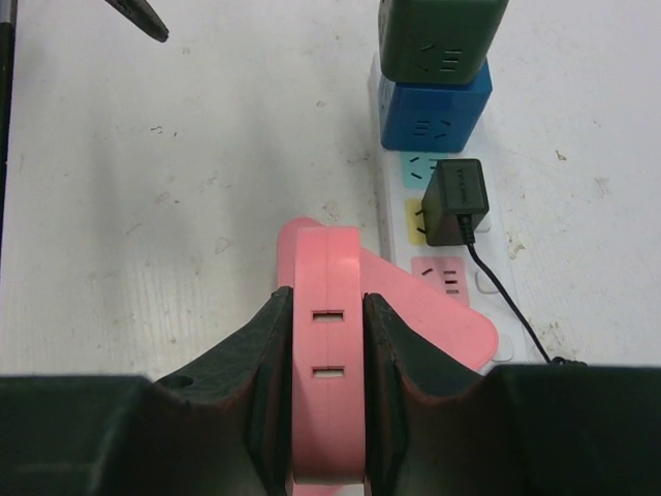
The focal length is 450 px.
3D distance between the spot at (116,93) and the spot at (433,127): 10 inches
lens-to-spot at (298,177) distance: 13 inches
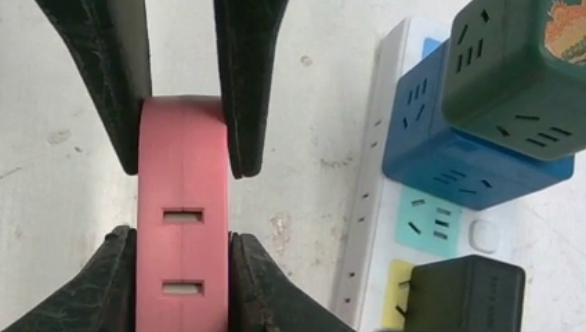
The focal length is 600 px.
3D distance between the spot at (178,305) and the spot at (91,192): 8 inches
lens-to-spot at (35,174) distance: 11 inches
